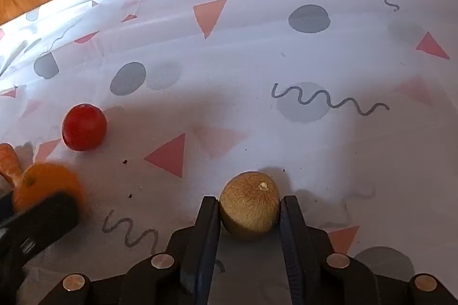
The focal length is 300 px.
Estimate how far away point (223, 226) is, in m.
0.122
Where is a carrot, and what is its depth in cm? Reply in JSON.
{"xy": [5, 163], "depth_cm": 15.2}
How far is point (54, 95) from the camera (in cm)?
21.0
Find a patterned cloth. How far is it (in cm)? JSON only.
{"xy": [440, 106], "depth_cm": 14.1}
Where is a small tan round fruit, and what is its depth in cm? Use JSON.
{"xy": [251, 195], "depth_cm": 11.1}
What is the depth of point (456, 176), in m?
0.114
